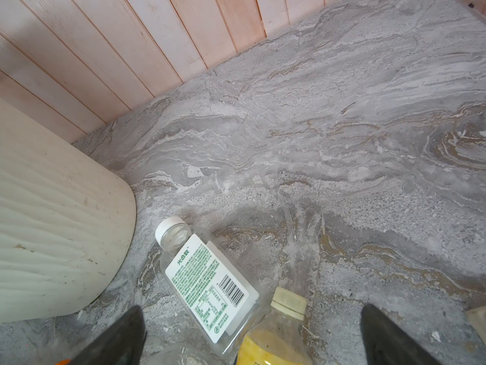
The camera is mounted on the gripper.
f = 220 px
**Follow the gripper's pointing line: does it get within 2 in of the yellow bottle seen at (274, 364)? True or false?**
false

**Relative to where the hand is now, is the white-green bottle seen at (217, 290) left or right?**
Should be left.

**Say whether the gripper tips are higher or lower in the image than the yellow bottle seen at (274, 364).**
The gripper tips are higher in the image.

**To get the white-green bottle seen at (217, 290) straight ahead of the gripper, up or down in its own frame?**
Move down.

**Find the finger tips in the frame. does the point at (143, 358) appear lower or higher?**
The point at (143, 358) is lower in the frame.

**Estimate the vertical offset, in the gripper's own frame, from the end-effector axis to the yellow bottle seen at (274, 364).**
The gripper should go 90 mm down.

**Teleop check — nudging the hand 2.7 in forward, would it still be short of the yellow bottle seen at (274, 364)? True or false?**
false

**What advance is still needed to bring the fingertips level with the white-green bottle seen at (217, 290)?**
About 91 mm, forward only.

